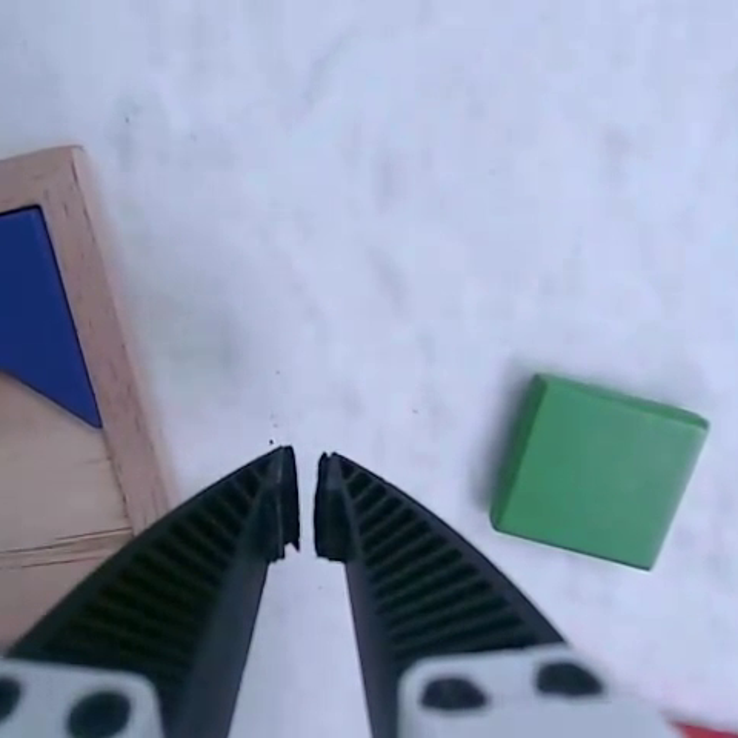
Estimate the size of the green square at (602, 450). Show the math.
True span ~ 3.6 cm
Endpoints: (575, 551), (619, 393)
Span in the image = sqrt((619 - 575)**2 + (551 - 393)**2) = 164 px
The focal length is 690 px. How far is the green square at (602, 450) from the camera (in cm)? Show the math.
Depth = focal length * true span / span in the image = 690 * 3.6 / 164 = 15.1 cm
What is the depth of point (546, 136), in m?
0.139
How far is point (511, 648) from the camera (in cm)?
8.4
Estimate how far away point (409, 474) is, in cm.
15.8
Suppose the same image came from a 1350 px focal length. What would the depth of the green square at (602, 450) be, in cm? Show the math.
Depth = focal length * true span / span in the image = 1350 * 3.6 / 164 = 29.6 cm
